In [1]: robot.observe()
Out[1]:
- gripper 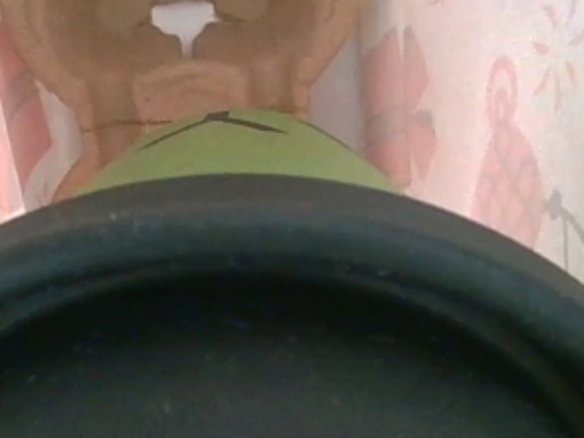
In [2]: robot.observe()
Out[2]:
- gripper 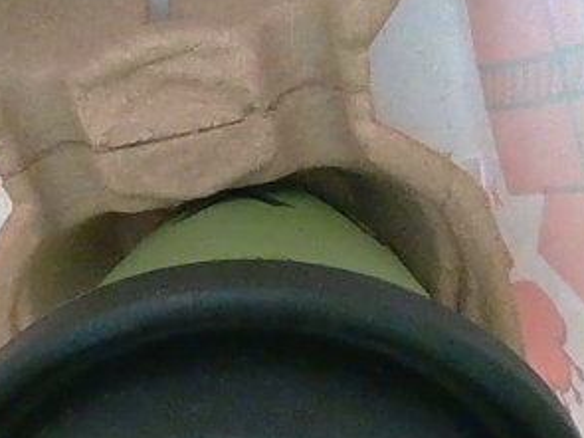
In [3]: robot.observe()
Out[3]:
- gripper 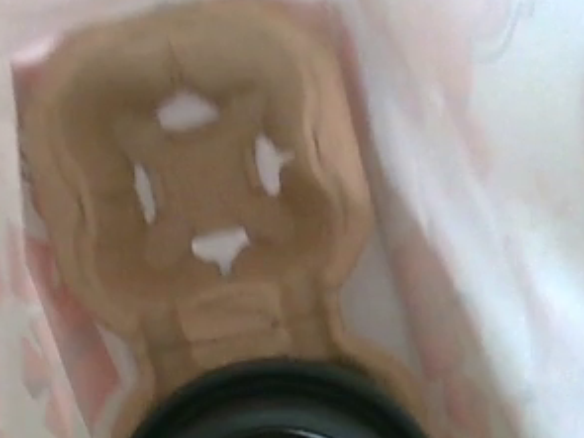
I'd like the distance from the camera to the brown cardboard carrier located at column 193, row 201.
11.3 in
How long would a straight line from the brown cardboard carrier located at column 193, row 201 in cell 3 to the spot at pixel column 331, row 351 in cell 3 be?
2.9 in
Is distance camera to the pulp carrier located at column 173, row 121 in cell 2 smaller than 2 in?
no
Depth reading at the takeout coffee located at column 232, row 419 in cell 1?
1.9 in
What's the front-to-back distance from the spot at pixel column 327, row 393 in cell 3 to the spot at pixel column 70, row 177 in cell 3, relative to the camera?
3.4 in
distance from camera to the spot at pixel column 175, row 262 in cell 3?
11.2 in
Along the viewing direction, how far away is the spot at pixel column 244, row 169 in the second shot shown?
6.0 in
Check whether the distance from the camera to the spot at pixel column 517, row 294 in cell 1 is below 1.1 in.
no
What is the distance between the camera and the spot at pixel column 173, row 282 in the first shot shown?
2.3 in
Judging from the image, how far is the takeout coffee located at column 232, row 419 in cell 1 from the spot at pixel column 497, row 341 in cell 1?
0.9 in
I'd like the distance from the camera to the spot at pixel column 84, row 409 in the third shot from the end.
2.0 in
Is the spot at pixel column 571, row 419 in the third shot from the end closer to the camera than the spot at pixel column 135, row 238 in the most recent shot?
yes
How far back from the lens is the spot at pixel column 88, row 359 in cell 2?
3.4 in
